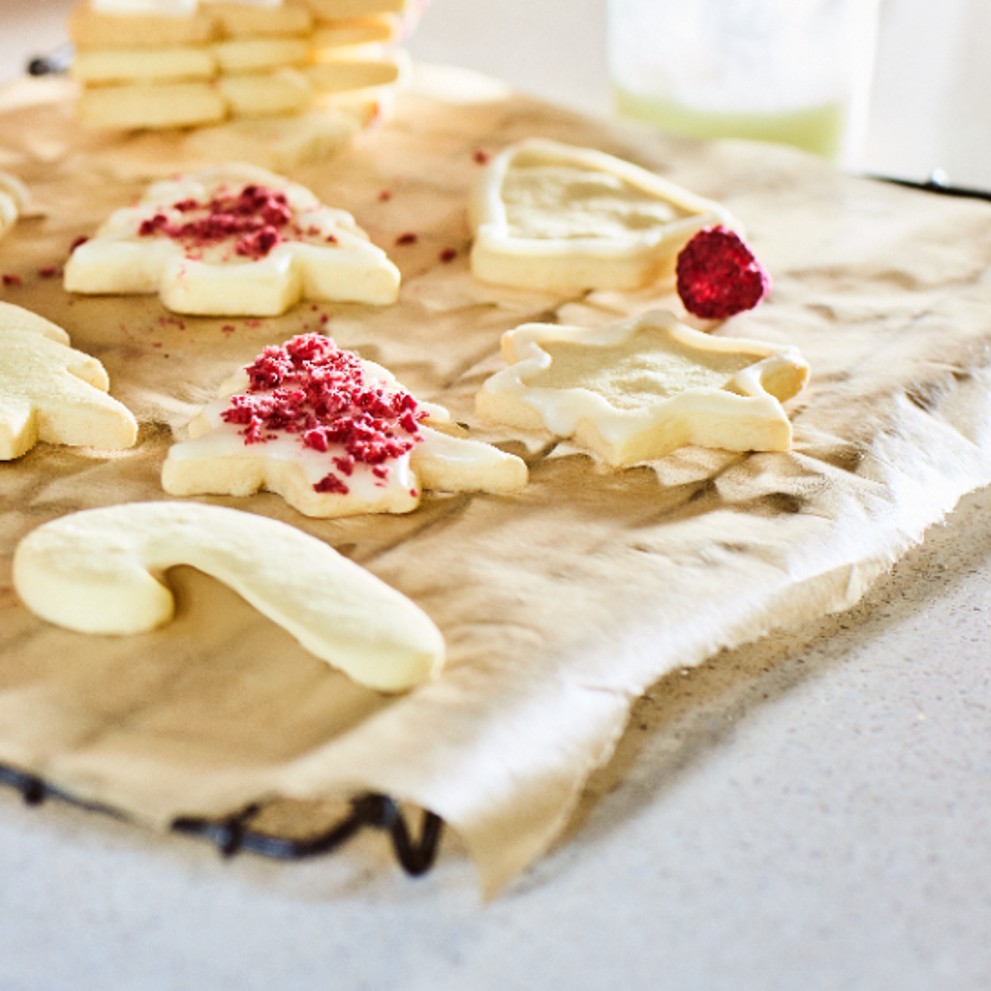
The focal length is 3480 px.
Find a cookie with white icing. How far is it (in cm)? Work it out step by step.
Position in the image: (243, 558)
Edge pixels: (20, 544), (437, 631)
Apparent size = sqrt((437 - 20)^2 + (631 - 544)^2) = 426 px
Actual size: about 9.5 cm
Distance from the camera = focal length * actual size / apparent size = 3480 * 9.5 / 426 = 77.6 cm
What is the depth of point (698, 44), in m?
1.105
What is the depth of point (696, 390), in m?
0.863
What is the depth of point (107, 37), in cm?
109.5
